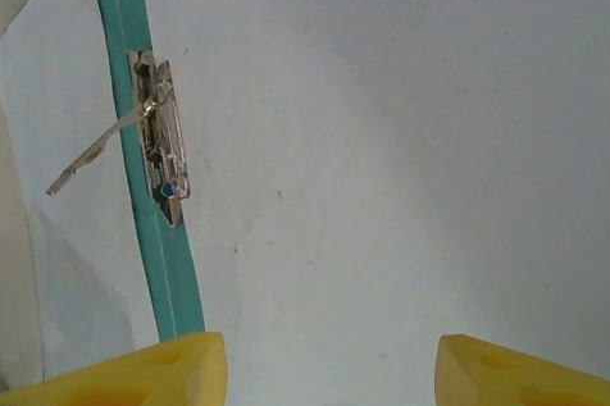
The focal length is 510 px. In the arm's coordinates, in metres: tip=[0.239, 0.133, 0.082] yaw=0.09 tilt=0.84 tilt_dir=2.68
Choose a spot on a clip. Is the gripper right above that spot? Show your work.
Clip: at (162, 154)
Spot straight below the gripper: (499, 283)
Offset right in the image ≈ -0.179 m
Offset up in the image ≈ 0.034 m
Image right, in the arm's axes = (cos(yaw), sin(yaw)) = (cos(0.09), sin(0.09)) = (0.996, 0.090)
Image up, in the arm's axes = (-sin(yaw), cos(yaw)) = (-0.090, 0.996)
Move = offset right × image right + offset up × image up = -0.179 × (0.996, 0.090) + 0.034 × (-0.090, 0.996) = (-0.181, 0.018) m
New position = tip + move = (0.239, 0.133) + (-0.181, 0.018) = (0.058, 0.151) m
Distance to move = √((-0.181)² + 0.018²) = 0.182 m
Lined up (within 0.02 m)? 0.182 ≥ 0.02, so no
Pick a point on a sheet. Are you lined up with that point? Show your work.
Sheet: at (429, 127)
Spot straight below the gripper: (499, 283)
Offset right in the image ≈ -0.023 m
Offset up in the image ≈ 0.045 m
Image right, in the arm's axes = (cos(yaw), sin(yaw)) = (cos(0.09), sin(0.09)) = (0.996, 0.090)
Image up, in the arm's axes = (-sin(yaw), cos(yaw)) = (-0.090, 0.996)
Move = offset right × image right + offset up × image up = -0.023 × (0.996, 0.090) + 0.045 × (-0.090, 0.996) = (-0.027, 0.043) m
New position = tip + move = (0.239, 0.133) + (-0.027, 0.043) = (0.212, 0.176) m
Distance to move = √((-0.027)² + 0.043²) = 0.051 m
Lined up (within 0.02 m)? 0.051 ≥ 0.02, so no
